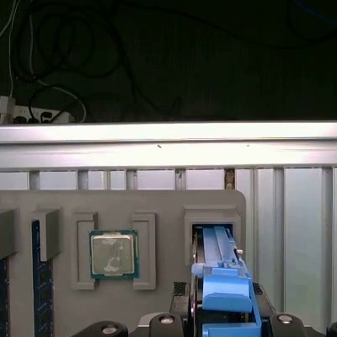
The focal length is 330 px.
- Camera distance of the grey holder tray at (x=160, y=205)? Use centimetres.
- Roughly 26.3 cm
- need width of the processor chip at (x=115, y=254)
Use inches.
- Roughly 1.4 in
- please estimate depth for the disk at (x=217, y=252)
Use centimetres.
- Roughly 17.4 cm
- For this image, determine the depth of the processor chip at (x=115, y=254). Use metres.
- Roughly 0.252 m
